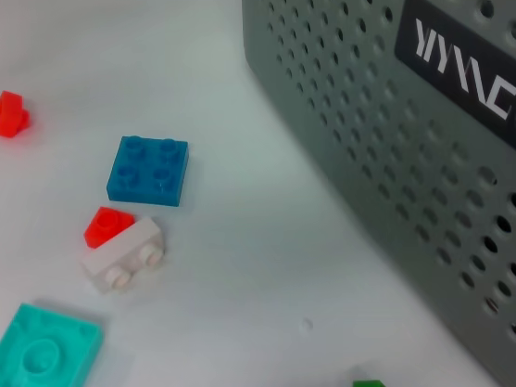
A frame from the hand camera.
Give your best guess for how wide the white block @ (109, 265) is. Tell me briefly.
Just about 0.6 inches.
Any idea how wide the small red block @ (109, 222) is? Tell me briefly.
I'd estimate 0.7 inches.
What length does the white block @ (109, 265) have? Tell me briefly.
Looks like 1.2 inches.
